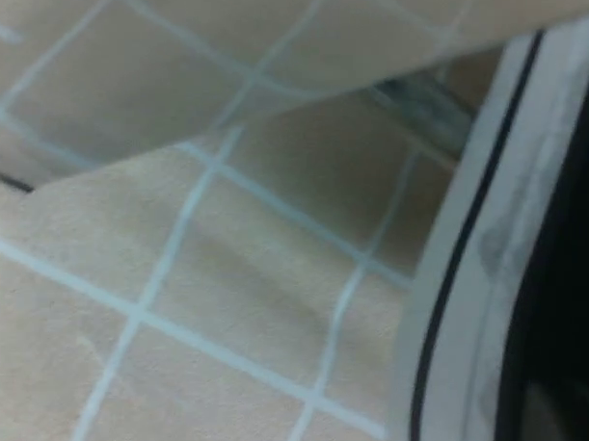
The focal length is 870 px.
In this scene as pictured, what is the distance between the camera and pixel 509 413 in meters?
0.128

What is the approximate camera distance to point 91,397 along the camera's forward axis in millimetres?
187

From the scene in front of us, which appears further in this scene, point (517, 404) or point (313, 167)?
point (313, 167)

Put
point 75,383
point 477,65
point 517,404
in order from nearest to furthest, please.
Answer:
1. point 517,404
2. point 75,383
3. point 477,65

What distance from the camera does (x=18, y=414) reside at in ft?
0.586

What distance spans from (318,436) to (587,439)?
12.2 centimetres

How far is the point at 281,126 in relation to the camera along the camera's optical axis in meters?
0.212

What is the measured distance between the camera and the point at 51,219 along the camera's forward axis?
18.3 centimetres

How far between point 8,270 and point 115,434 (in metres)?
0.043

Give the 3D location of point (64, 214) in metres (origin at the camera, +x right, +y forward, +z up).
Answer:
(-0.049, 0.185, 0.001)

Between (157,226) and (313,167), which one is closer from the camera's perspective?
(157,226)

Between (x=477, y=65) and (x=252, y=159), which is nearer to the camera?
(x=252, y=159)

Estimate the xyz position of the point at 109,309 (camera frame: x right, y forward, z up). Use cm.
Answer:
(-4.0, 18.9, -1.9)

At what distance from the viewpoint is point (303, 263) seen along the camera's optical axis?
21.5 cm

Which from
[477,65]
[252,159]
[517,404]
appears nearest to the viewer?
[517,404]

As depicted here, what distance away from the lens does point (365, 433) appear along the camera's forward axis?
0.222 meters

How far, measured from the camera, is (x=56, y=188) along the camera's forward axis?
0.604ft

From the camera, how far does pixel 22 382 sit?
0.179 meters

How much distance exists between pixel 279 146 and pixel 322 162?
0.013 metres

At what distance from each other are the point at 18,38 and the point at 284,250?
78 millimetres

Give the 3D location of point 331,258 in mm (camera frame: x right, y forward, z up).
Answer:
(9, 218, -10)

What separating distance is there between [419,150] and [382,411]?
0.070 m
